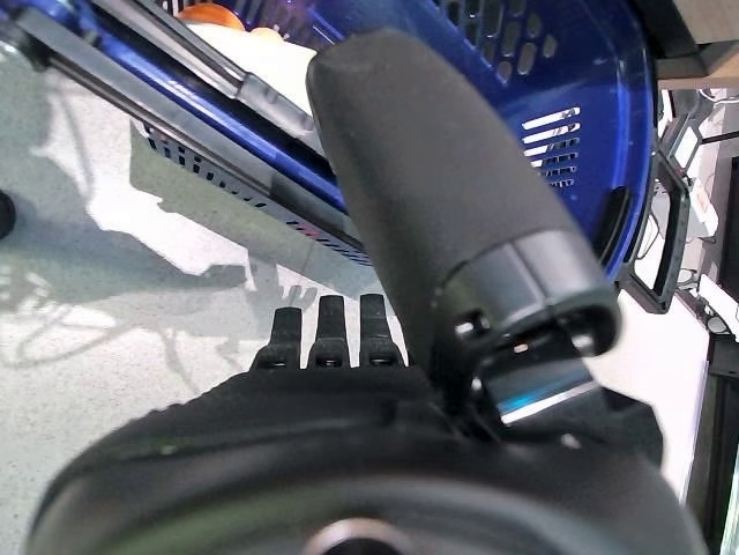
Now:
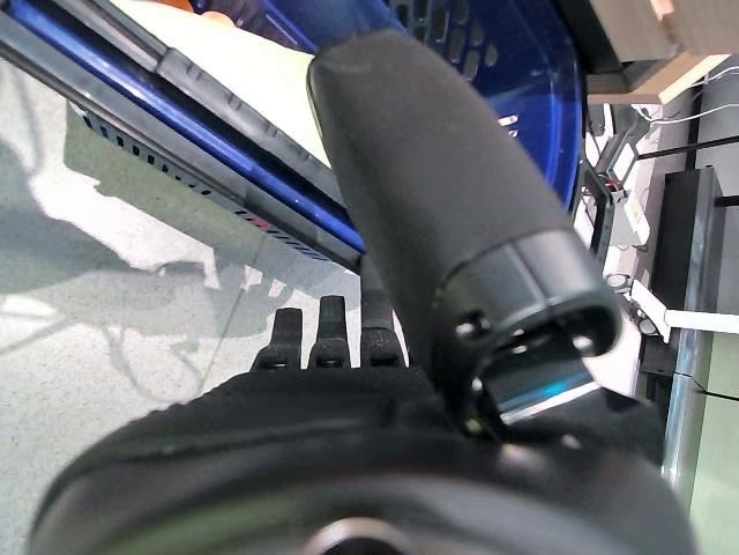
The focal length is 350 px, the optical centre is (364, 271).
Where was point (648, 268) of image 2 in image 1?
[716, 261]
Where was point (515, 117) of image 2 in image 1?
[577, 109]
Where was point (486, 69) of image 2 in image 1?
[544, 61]
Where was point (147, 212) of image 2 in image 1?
[204, 225]
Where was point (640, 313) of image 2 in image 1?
[708, 311]
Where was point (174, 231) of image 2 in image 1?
[230, 243]
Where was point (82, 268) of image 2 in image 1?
[149, 281]
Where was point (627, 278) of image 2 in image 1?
[693, 272]
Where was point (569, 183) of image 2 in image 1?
[642, 177]
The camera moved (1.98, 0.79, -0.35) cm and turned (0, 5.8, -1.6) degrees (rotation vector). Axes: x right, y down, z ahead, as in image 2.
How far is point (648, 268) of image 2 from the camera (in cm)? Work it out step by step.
In image 1: (716, 261)
Lens distortion: small
Without the rotation = (716, 261) rotated by (0, -5.8, 1.6) degrees = (651, 270)
Parallax in x = 651 - 648 = 3 px, too small to triangulate
Depth ~ 124.9 cm
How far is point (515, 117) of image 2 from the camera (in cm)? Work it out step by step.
In image 1: (577, 109)
Lens distortion: small
Without the rotation = (577, 109) rotated by (0, -5.8, 1.6) degrees = (535, 123)
Parallax in x = 535 - 515 = 20 px
Pixels from centre = 535 - 364 = 171 px
Depth = (focal length * move right - pixels from centre * move ahead) / parallax = (350 * 1.98 - 171 * (-0.35)) / 20 = (693 - (-59.85)) / 20 = 752.85 / 20 = 37.6 cm
